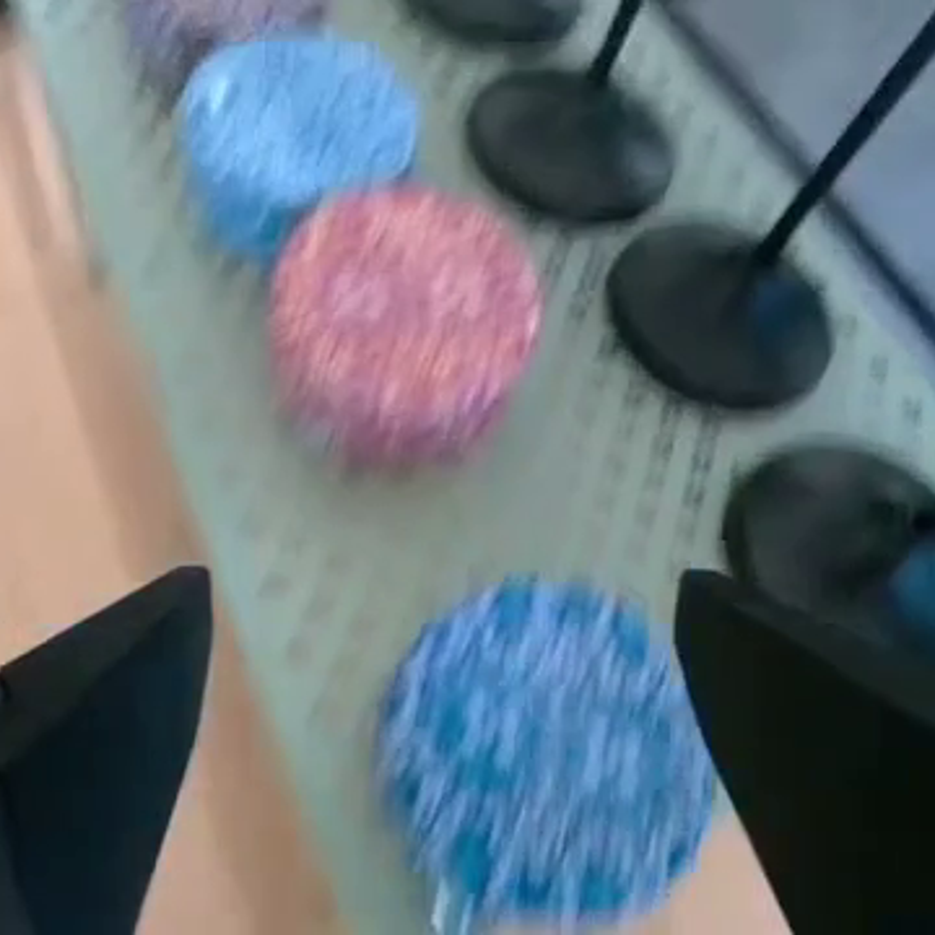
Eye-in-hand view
### The distance from the gripper fingertips to the blue tin near (549, 741) is what?
(1) 86 mm
(2) 55 mm
2

